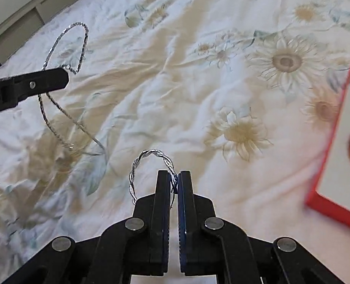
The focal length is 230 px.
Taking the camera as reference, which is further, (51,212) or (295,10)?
(295,10)

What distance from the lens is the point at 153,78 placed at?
0.391m

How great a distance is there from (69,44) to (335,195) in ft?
2.369

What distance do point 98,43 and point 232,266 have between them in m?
0.564

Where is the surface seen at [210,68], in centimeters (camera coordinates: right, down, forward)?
(5.9, -12.2, 37.1)

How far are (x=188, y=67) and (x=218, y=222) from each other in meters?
0.344

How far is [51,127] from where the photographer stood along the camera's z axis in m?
0.355

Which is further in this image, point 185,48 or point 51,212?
point 185,48

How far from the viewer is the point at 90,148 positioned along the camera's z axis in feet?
1.127

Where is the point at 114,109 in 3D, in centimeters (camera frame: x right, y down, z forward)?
(-10.0, -5.3, 37.4)

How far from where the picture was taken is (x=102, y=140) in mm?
344

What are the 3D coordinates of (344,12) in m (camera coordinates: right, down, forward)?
(0.396, -0.285, 0.372)

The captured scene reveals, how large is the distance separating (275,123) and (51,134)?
340 millimetres

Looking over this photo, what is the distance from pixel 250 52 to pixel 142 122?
211 millimetres

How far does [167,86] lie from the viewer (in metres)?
0.371

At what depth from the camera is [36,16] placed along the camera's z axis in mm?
1296

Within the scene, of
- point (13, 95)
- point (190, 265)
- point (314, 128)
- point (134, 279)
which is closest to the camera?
point (190, 265)

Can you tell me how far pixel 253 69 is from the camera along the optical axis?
332mm

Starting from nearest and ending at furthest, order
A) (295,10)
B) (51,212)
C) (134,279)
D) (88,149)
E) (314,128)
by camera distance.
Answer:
(134,279) → (314,128) → (51,212) → (88,149) → (295,10)

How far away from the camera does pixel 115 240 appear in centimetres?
7.2

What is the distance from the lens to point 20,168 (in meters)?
0.320

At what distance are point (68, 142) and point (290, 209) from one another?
329mm

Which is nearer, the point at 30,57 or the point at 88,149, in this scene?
the point at 88,149
